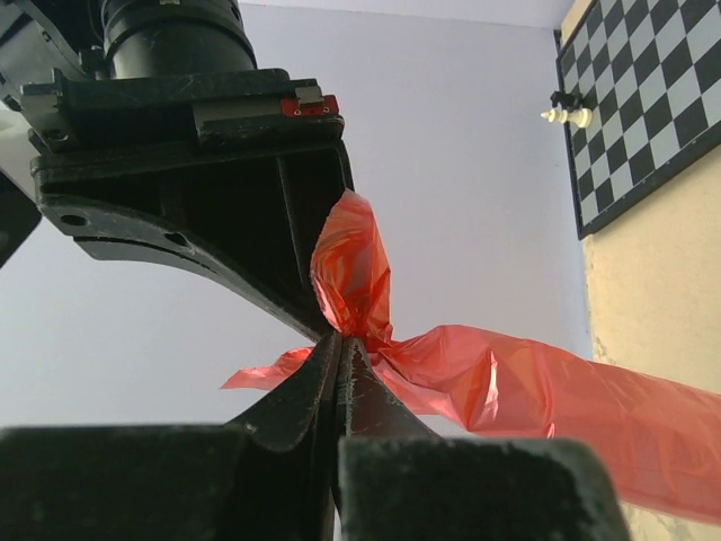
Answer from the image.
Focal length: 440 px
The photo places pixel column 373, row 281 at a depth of 5.6 inches.
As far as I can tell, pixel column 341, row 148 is 6.3 inches from the camera.
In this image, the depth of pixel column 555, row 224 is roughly 26.8 inches.
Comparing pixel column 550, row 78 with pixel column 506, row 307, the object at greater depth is pixel column 550, row 78.
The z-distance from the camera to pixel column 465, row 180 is 27.3 inches.
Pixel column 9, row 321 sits 23.0 inches from the camera.
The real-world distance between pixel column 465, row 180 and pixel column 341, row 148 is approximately 22.4 inches.
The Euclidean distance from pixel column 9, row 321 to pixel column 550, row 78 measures 35.8 inches.
